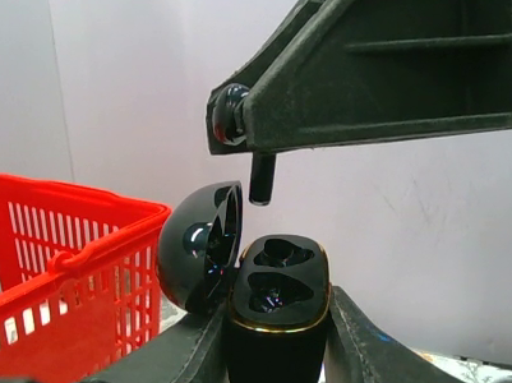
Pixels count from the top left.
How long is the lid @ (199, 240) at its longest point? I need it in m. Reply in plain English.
It comes to about 0.030 m.
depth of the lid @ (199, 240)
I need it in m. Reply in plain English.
It's roughly 0.104 m from the lens.
